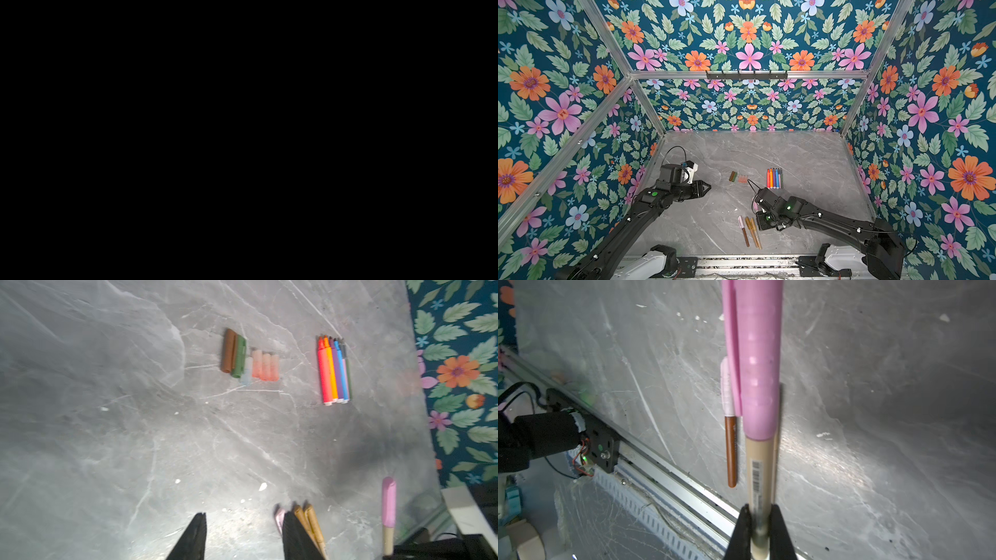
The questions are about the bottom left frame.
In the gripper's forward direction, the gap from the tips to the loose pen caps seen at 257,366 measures 22 cm.
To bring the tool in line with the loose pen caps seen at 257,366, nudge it right.
